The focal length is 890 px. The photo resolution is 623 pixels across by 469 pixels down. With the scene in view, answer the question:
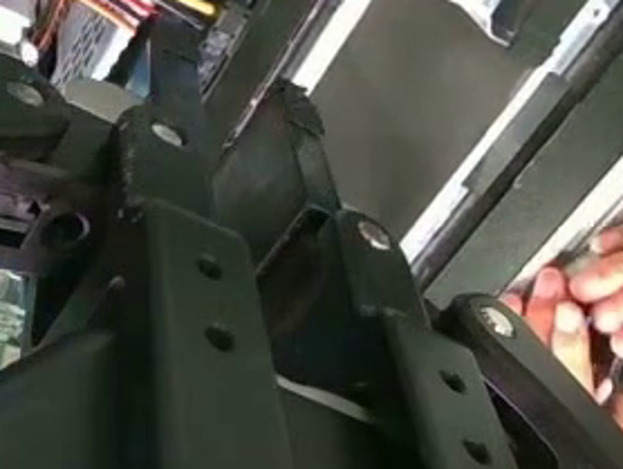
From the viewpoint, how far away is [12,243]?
10.6cm

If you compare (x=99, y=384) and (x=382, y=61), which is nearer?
(x=99, y=384)

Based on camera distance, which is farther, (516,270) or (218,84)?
(516,270)

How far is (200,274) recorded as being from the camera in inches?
3.50

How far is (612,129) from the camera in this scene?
198mm

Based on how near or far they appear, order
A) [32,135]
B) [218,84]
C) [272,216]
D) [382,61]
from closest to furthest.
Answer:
[32,135] < [272,216] < [218,84] < [382,61]

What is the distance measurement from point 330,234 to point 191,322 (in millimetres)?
42

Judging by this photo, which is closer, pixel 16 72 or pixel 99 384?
pixel 99 384

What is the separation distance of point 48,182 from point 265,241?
36mm

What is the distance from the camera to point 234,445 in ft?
0.234

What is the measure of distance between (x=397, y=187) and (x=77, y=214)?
152mm

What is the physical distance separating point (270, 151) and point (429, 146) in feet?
0.351

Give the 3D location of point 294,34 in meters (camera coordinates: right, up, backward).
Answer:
(-0.004, 0.043, -0.190)

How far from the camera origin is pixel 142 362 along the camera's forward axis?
0.255 ft

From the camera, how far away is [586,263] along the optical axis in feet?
1.548

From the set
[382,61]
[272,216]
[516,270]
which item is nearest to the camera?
[272,216]

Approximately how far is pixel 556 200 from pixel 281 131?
0.087 metres

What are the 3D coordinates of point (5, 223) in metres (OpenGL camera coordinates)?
(-0.037, 0.001, -0.104)

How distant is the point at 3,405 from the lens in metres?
0.071

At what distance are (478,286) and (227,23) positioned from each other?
8.6 centimetres

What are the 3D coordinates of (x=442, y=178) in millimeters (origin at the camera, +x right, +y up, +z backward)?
(30, 13, -215)

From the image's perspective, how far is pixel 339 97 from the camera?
12.11 inches

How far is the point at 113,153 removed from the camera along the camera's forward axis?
113mm
